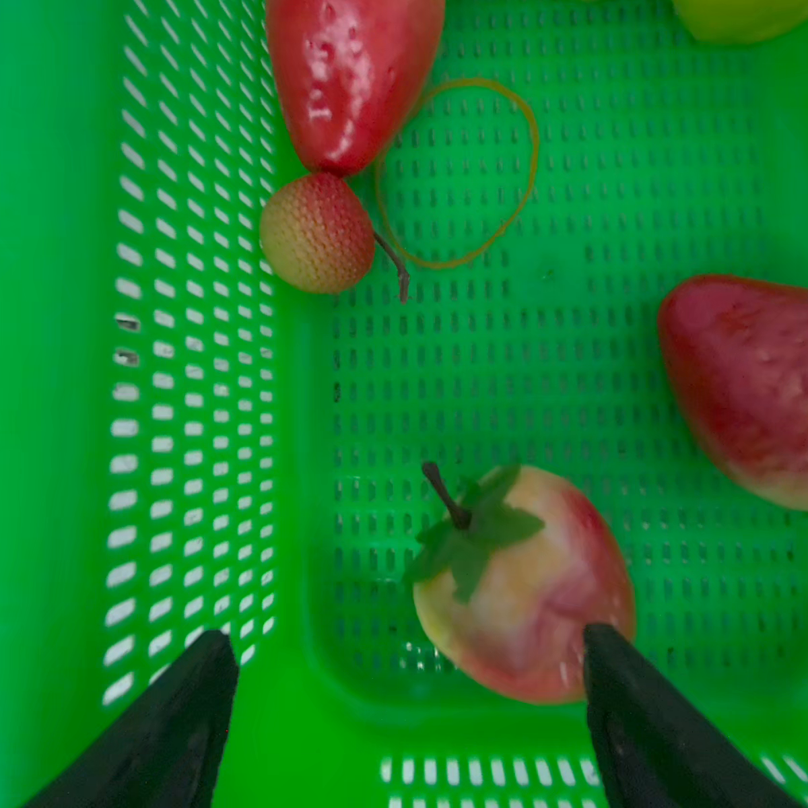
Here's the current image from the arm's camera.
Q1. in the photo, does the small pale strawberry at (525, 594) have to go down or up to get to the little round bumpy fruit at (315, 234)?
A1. up

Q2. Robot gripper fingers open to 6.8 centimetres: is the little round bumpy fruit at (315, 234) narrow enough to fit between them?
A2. yes

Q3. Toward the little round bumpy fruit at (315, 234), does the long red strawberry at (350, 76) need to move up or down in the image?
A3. down

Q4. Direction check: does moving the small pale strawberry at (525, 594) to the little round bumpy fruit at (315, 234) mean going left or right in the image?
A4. left

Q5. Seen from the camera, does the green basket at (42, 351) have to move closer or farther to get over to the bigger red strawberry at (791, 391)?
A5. farther

